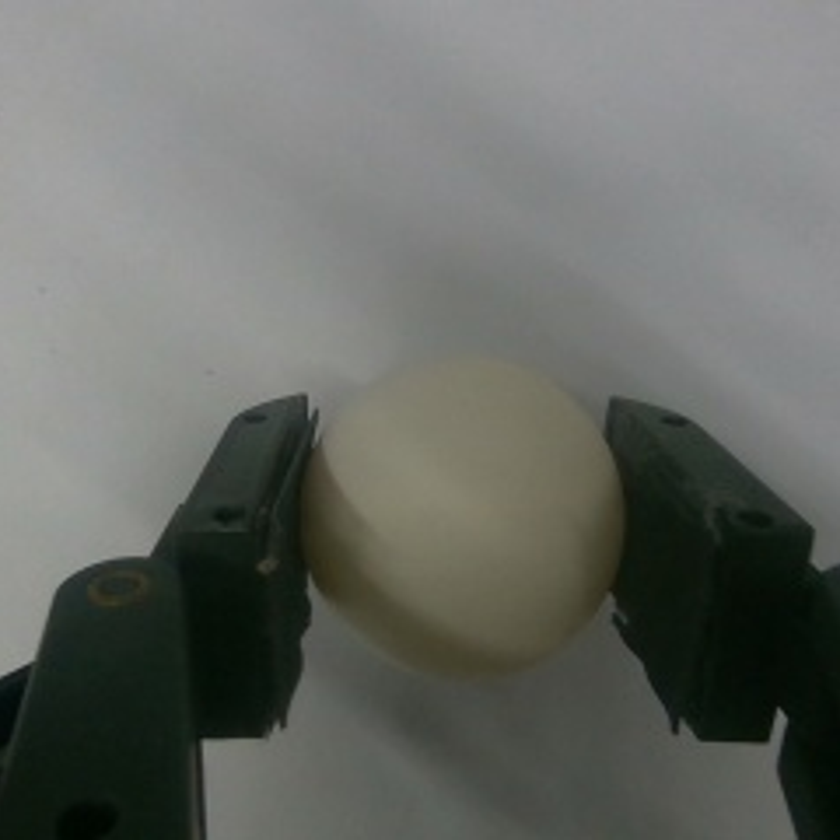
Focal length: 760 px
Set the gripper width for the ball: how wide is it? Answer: about 36 mm
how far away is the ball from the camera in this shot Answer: about 82 mm
